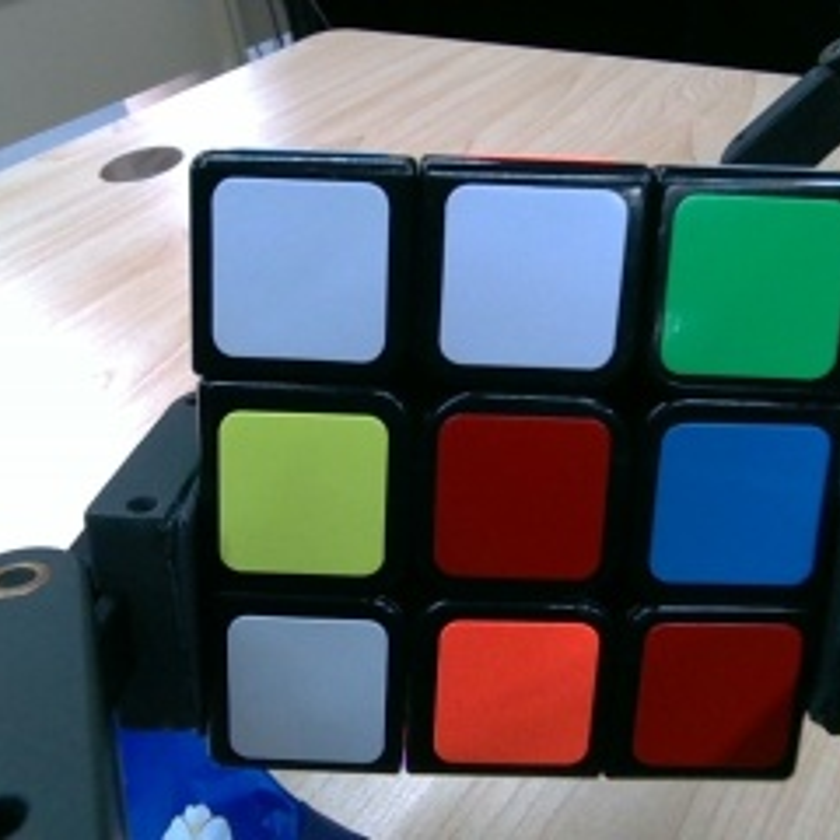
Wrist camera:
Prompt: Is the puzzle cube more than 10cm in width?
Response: nope

